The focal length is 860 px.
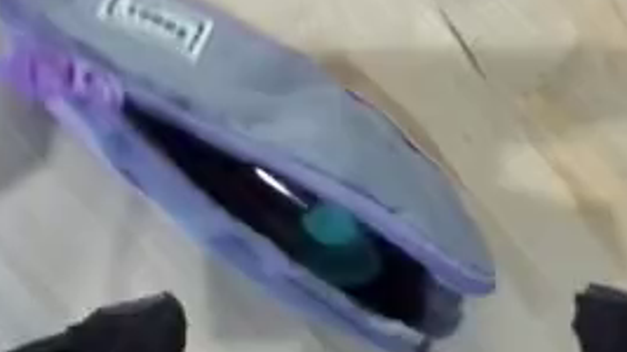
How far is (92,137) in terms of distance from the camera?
1.046ft

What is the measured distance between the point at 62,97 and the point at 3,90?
0.346 feet

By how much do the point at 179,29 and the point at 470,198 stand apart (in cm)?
15.3

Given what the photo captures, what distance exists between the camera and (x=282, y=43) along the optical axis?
0.390m

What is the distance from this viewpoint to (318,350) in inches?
16.02

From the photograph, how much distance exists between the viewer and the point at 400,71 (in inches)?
15.37

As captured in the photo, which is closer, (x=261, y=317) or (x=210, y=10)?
(x=210, y=10)

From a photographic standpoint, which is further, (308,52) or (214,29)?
(308,52)

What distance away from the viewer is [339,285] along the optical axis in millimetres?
372

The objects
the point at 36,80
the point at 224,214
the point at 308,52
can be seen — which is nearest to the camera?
the point at 36,80

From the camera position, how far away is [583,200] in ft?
1.302

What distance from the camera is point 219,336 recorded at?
40.6 centimetres

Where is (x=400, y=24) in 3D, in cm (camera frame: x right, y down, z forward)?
(3.9, -6.7, 38.8)

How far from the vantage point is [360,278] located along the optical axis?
0.373 metres

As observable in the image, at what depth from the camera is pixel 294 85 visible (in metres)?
0.339

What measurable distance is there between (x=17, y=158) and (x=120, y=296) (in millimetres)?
77

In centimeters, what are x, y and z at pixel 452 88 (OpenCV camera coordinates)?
(6.3, -4.0, 39.1)

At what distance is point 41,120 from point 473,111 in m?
0.193

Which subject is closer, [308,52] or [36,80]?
[36,80]

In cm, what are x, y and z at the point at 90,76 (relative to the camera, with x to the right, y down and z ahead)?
(-7.4, -3.3, 29.9)

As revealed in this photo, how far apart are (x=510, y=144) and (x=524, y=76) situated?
31 millimetres

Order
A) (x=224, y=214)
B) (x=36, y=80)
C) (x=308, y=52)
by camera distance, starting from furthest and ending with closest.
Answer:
(x=308, y=52) → (x=224, y=214) → (x=36, y=80)

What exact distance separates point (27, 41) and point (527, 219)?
22.7 cm
